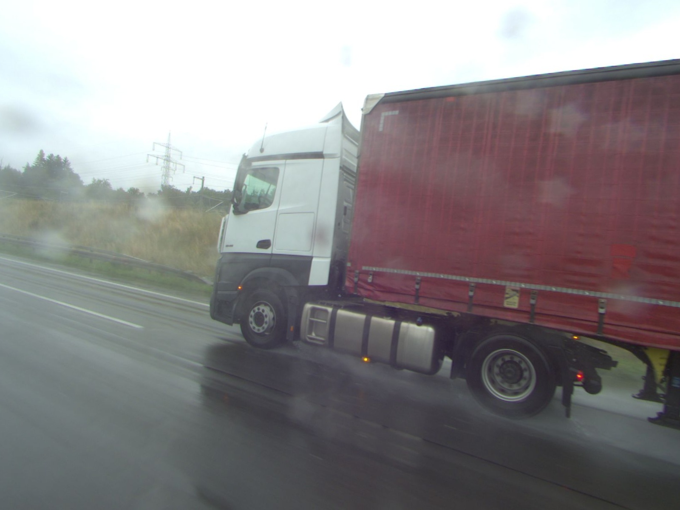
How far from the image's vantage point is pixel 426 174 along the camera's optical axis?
18.7 feet

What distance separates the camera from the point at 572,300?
478cm

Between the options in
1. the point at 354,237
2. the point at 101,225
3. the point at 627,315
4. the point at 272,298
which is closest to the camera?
the point at 627,315

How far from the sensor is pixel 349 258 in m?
6.21

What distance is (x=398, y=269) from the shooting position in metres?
5.72

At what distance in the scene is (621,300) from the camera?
4.52 meters

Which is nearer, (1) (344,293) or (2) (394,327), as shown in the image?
(2) (394,327)

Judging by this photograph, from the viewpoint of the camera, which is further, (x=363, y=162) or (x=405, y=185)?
(x=363, y=162)

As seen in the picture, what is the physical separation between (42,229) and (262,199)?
34819 millimetres

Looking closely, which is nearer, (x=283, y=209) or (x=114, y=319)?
(x=283, y=209)

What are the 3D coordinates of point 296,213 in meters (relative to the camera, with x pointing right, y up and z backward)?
(-0.71, 0.64, -6.80)

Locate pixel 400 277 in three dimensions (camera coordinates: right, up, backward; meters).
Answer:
(0.81, -0.29, -5.67)

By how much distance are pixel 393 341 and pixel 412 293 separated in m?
0.65

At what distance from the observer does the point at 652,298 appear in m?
4.39

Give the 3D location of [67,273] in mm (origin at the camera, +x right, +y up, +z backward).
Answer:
(-10259, -683, -15471)

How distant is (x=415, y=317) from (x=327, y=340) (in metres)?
1.39

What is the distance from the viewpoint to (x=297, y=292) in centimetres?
756

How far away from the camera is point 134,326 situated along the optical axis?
7352mm

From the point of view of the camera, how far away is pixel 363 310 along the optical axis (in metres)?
5.86

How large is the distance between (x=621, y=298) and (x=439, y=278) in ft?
6.36

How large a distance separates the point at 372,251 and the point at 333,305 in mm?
951

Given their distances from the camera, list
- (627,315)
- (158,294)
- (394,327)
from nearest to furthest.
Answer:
(627,315)
(394,327)
(158,294)

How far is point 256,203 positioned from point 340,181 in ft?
4.64
